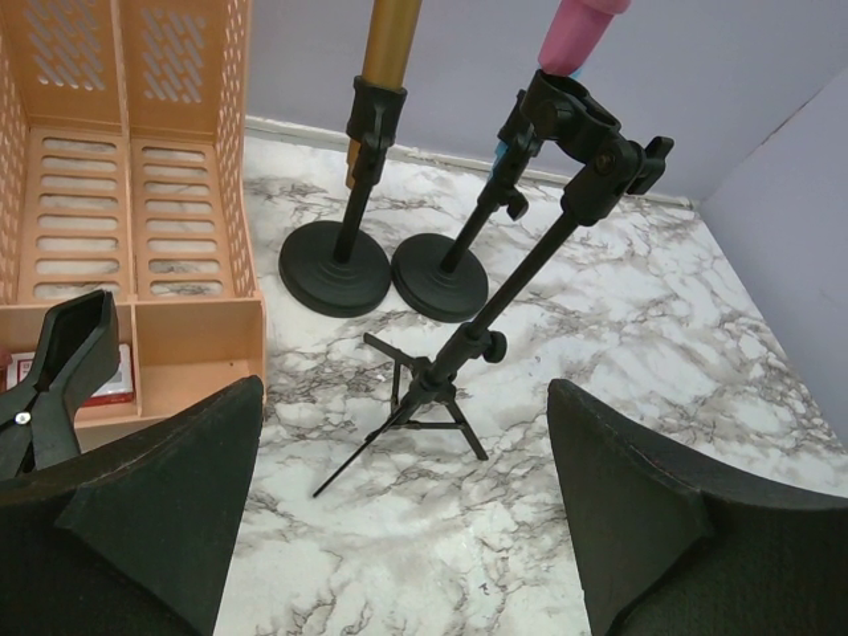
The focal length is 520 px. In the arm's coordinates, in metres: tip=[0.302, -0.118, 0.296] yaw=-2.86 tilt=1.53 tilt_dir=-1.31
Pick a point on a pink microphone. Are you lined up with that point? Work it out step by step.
Pink microphone: pixel (581, 20)
Where the gripper would land if lowered straight down: (262, 579)
Gap right in the picture: about 0.053 m
Gap up in the picture: about 0.159 m
Picture right, in the arm's axes = (cos(yaw), sin(yaw)) = (cos(-2.86), sin(-2.86)) = (-0.961, -0.278)
Picture up, in the arm's axes = (-sin(yaw), cos(yaw)) = (0.278, -0.961)
Move = gap right * picture right + gap up * picture up = 0.053 * (-0.961, -0.278) + 0.159 * (0.278, -0.961) = (-0.007, -0.168) m
Target = tip + move = (0.302, -0.118) + (-0.007, -0.168) = (0.295, -0.286) m
Length of the move = sqrt((-0.007)^2 + (-0.168)^2) = 0.168 m
Lined up (within 0.02 m)? 0.168 >= 0.02, so no
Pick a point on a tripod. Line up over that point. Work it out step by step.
Tripod: pixel (561, 109)
Where the gripper would land if lowered straight down: (262, 579)
Gap right in the picture: about 0.058 m
Gap up in the picture: about 0.137 m
Picture right, in the arm's axes = (cos(yaw), sin(yaw)) = (cos(-2.86), sin(-2.86)) = (-0.961, -0.278)
Picture up, in the arm's axes = (-sin(yaw), cos(yaw)) = (0.278, -0.961)
Move = gap right * picture right + gap up * picture up = 0.058 * (-0.961, -0.278) + 0.137 * (0.278, -0.961) = (-0.018, -0.148) m
Target = tip + move = (0.302, -0.118) + (-0.018, -0.148) = (0.284, -0.266) m
Length of the move = sqrt((-0.018)^2 + (-0.148)^2) = 0.149 m
Lined up to begin with (within 0.02 m)? 0.149 >= 0.02, so no
